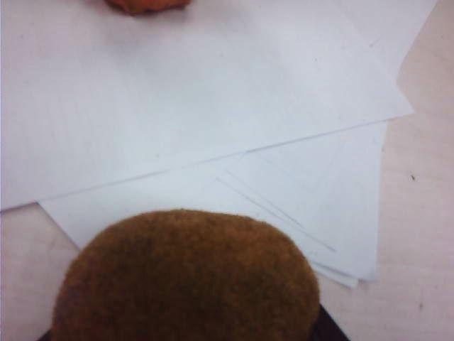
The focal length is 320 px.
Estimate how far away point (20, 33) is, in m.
0.169
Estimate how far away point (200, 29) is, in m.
0.206
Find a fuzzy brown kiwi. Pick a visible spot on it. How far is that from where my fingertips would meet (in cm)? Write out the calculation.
Where the fingertips would meet: pixel (201, 295), depth ≈ 9.6 cm
Fuzzy brown kiwi: pixel (186, 280), depth ≈ 8.0 cm
Ahead = object depth − fingertip depth = 8.0 − 9.6 = -1.6 cm
Right of the fingertips ≈ -0.2 cm
Down from the fingertips ≈ -1.0 cm
Total distance = √(ahead² + right² + down²) = √((-1.6)² + (-0.2)² + (-1.0)²) = 1.9 cm
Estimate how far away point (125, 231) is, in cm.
8.9
